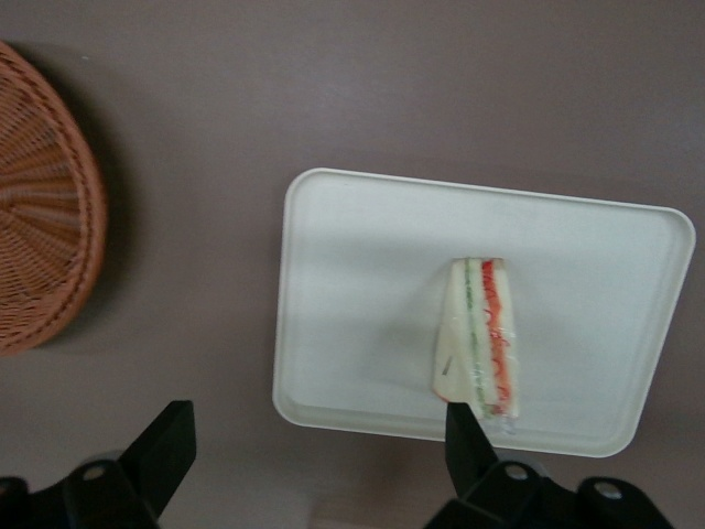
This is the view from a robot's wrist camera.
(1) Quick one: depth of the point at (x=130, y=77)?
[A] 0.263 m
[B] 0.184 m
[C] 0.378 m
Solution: C
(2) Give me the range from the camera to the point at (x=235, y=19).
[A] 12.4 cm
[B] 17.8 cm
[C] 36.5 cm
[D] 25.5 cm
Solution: C
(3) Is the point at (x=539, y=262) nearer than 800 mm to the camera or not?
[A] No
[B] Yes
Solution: B
